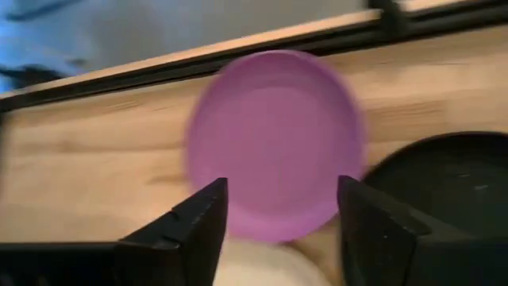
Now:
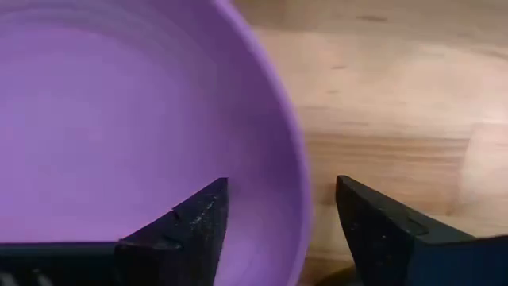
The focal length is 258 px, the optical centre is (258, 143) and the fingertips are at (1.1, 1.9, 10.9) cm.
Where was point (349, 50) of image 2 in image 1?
[379, 74]
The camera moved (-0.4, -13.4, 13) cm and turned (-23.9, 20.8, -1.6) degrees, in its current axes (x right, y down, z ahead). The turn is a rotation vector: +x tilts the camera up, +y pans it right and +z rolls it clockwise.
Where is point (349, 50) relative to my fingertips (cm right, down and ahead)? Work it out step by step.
Match in image 1: (379, 74)
Lens distortion: small
With the camera's turn undone = (379, 74) rotated by (23.9, -20.8, 1.6) degrees = (294, -46)
Disparity in y = -46 - 50 = -96 px
Pixels from centre = -46 - 143 = -189 px
Depth = (focal length * move down - pixels from centre * move ahead) / disparity = (258 * (-13.4) - (-189) * 13) / (-96) = (-3457.2 - (-2457)) / (-96) = -1000.2 / (-96) = 10.4 cm
Right of the camera = (x - centre x) * depth / focal length = (349 - 258) * 10.4 / 258 = 3.7 cm
Down from the camera = (y - centre y) * depth / focal length = (50 - 143) * 10.4 / 258 = -3.7 cm
From the fingertips = (right, down, depth) - fingertips = (3.7, -3.7, 10.4) - (1.1, 1.9, 10.9) = (2.6, -5.6, -0.5) cm
Is that point where the fingertips would close? no
